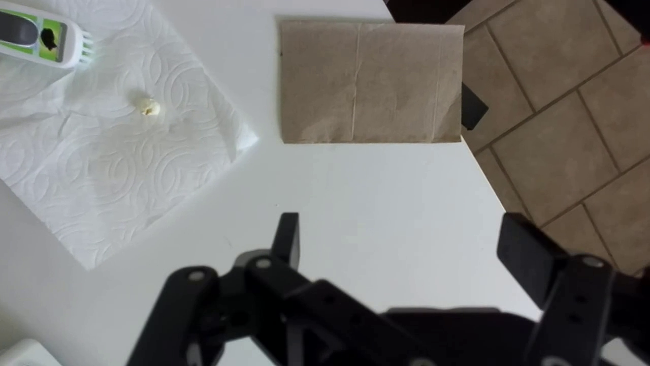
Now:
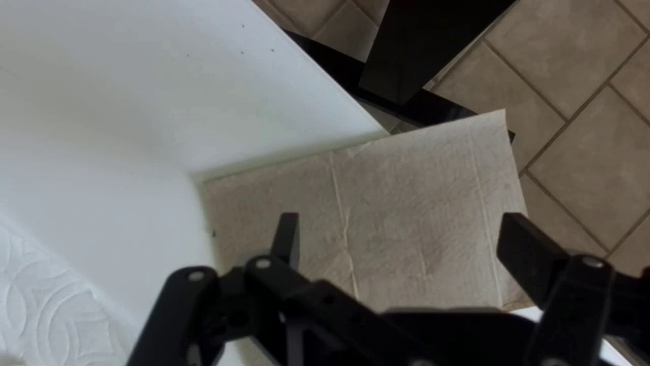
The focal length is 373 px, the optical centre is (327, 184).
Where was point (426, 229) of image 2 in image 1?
[402, 84]
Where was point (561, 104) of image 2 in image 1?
[534, 97]
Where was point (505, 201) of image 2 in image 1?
[450, 79]
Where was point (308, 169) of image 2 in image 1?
[344, 30]
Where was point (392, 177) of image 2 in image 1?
[391, 48]
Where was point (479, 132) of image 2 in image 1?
[447, 35]
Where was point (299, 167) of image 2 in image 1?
[339, 27]
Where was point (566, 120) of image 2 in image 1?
[535, 111]
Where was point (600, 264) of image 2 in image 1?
on the gripper
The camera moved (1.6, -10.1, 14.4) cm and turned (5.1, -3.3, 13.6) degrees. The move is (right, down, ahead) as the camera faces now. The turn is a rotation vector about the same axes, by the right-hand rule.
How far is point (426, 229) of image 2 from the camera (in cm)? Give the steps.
In image 1: (402, 84)
Lens distortion: small
Without the rotation = (402, 84) rotated by (-5.1, 3.3, -13.6) degrees = (401, 101)
Parallax in y = 101 - 229 = -128 px
Pixels from centre = 101 - 184 = -83 px
Depth = (focal length · move down - pixels from centre · move ahead) / parallax = (373 · (-10.1) - (-83) · 14.4) / (-128) = (-3767.3 - (-1195.2)) / (-128) = -2572.1 / (-128) = 20.1 cm
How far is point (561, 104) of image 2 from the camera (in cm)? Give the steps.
In image 1: (534, 97)
Lens distortion: small
Without the rotation = (534, 97) rotated by (-5.1, 3.3, -13.6) degrees = (535, 80)
Parallax in x = 535 - 561 = -26 px
Pixels from centre = 535 - 327 = 208 px
Depth = (focal length · move right - pixels from centre · move ahead) / parallax = (373 · 1.6 - 208 · 14.4) / (-26) = (596.8 - 2995.2) / (-26) = -2398.4 / (-26) = 92.2 cm
